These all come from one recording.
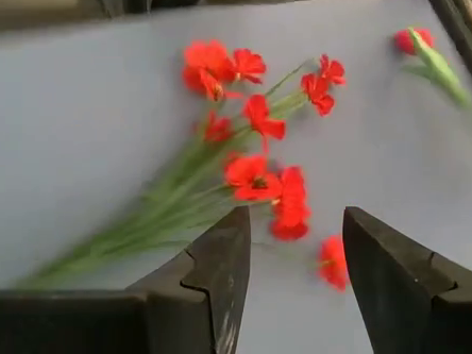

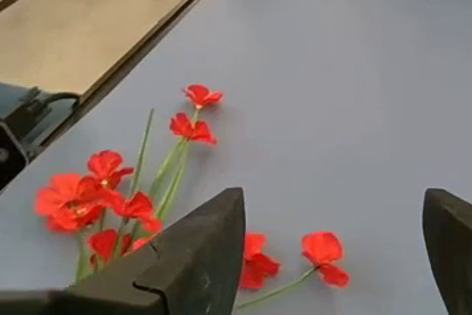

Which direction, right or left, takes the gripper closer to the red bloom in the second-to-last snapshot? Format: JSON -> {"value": "right"}
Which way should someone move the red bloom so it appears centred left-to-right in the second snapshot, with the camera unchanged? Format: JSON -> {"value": "left"}
